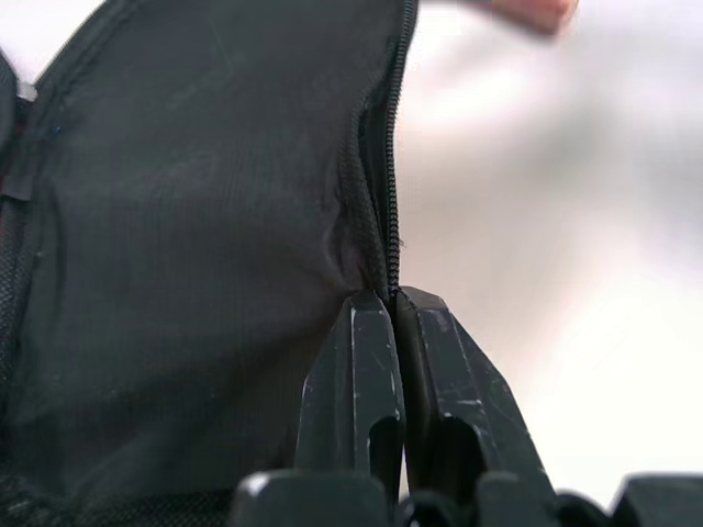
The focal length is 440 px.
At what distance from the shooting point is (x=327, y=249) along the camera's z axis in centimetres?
11.2

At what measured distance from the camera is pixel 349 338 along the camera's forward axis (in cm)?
7.2

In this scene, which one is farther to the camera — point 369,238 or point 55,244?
point 55,244

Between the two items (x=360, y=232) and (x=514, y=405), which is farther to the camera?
(x=360, y=232)

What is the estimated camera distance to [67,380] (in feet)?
0.403

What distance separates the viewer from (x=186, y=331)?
119 millimetres

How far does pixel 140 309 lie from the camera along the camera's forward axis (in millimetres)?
129

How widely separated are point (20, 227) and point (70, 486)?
4.06 inches

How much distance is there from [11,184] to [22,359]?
8.3 cm

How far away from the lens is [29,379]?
0.126 metres

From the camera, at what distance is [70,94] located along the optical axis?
20.1 centimetres

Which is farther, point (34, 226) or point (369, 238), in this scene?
point (34, 226)

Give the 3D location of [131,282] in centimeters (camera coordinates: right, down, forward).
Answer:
(-6.9, 0.5, 13.4)

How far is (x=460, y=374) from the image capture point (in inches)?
2.67

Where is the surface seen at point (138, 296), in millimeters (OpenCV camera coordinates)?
(-64, 9, 130)

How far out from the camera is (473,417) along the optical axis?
6.1 cm

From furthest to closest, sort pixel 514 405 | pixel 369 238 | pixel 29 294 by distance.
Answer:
pixel 29 294 > pixel 369 238 > pixel 514 405

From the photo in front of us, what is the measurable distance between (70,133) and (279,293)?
0.145 m

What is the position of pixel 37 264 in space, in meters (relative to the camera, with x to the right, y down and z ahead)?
(-0.112, -0.001, 0.153)

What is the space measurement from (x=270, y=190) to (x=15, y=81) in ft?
0.555

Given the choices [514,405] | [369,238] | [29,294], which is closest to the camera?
[514,405]

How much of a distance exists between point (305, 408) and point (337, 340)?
0.013 m

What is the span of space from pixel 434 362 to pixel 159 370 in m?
0.081
